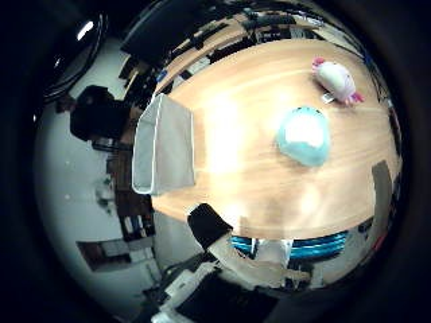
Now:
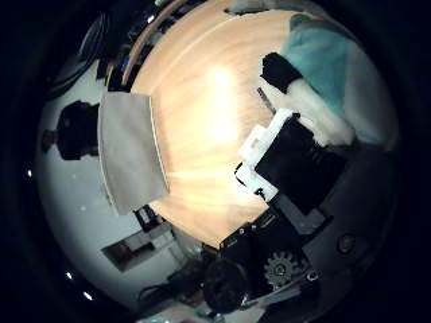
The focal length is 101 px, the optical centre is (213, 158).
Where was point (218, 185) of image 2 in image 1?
[244, 171]
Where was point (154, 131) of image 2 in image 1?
[192, 137]
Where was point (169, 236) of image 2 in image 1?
[148, 253]
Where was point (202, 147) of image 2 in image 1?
[236, 149]
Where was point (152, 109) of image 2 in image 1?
[193, 122]
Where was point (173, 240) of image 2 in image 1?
[152, 258]
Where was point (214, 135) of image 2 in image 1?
[245, 142]
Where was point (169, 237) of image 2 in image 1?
[148, 254]
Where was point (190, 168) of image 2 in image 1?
[223, 162]
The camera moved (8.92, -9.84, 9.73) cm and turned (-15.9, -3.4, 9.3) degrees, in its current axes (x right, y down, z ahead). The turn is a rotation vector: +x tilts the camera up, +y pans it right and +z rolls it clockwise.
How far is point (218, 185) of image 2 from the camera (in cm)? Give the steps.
In image 1: (244, 171)
Lens distortion: small
Without the rotation = (244, 171) rotated by (15.9, 3.4, -9.3) degrees = (250, 137)
Disparity in y = 137 − 185 = -48 px
Pixels from centre = 137 − 158 = -21 px
Depth = (focal length × move down − pixels from centre × move ahead) ÷ disparity = (101 × (-9.84) − (-21) × 9.73) ÷ (-48) = (-993.84 − (-204.33)) ÷ (-48) = -789.51 ÷ (-48) = 16.4 cm
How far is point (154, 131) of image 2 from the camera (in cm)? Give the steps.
In image 1: (192, 137)
Lens distortion: too large to triangulate
Estimated depth ≈ 26.4 cm
